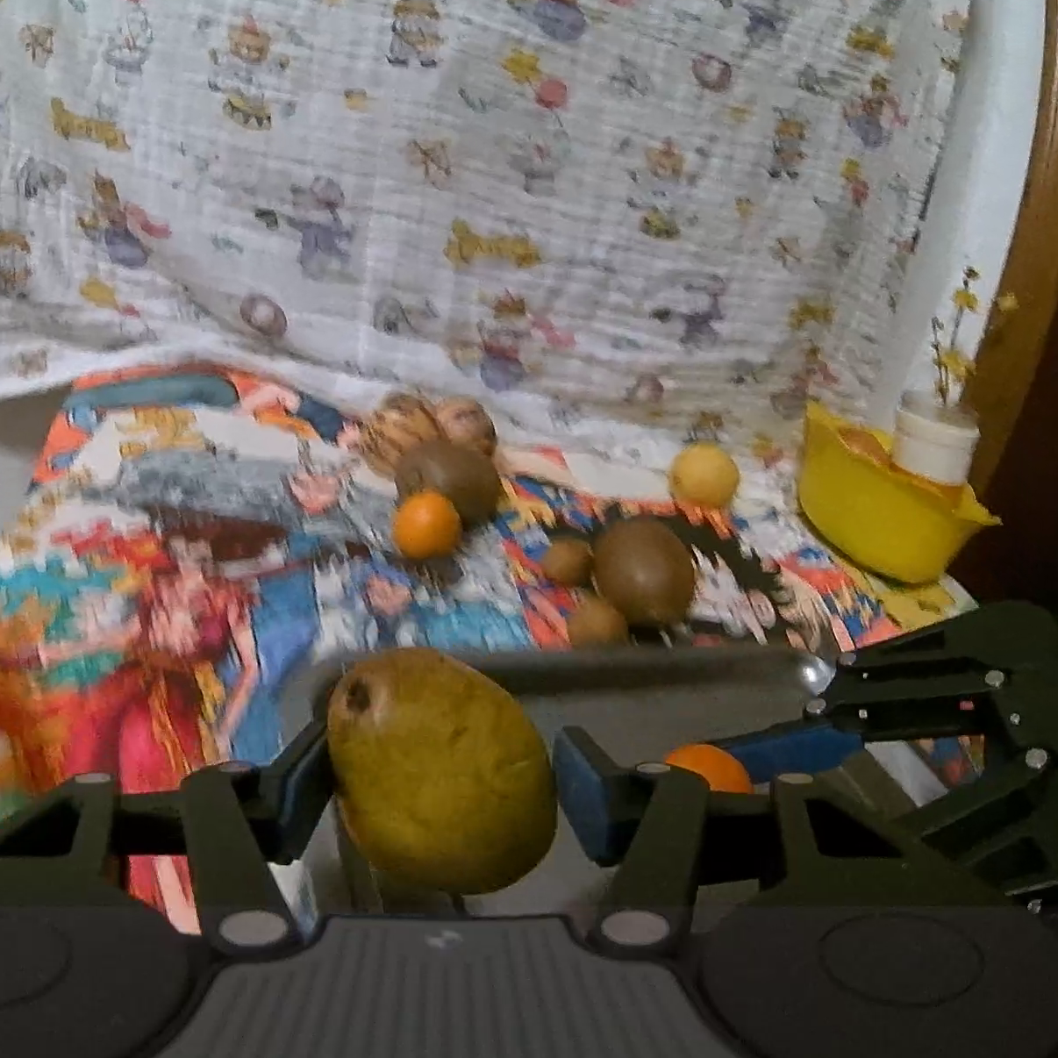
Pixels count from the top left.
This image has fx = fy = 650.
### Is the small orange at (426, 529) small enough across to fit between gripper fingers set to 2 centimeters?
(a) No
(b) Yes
(a)

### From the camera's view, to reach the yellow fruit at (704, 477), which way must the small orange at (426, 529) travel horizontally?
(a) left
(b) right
(b)

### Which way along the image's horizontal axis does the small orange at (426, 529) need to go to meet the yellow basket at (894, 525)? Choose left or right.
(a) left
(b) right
(b)

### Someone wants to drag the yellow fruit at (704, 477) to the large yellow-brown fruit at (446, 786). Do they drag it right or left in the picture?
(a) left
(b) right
(a)

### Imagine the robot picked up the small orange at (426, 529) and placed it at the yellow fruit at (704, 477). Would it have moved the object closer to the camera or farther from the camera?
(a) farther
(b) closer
(a)

